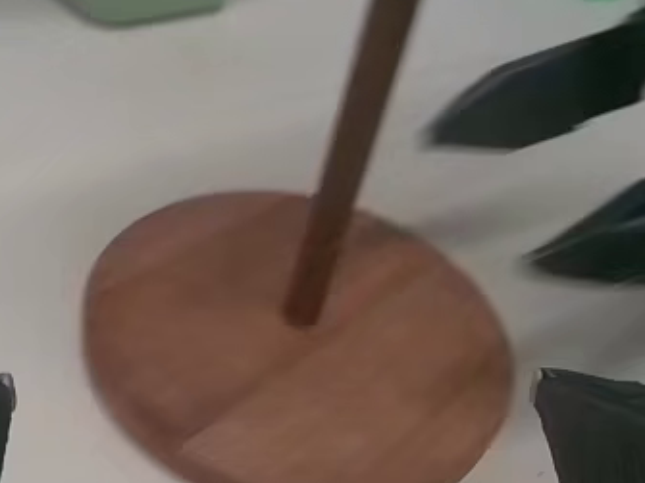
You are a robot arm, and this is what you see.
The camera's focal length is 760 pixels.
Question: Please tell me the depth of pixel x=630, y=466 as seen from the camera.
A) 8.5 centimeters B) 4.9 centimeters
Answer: A

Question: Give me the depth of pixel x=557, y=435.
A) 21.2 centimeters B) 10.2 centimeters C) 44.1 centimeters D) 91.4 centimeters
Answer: B

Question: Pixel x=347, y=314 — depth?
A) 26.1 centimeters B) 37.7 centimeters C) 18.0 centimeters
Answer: A

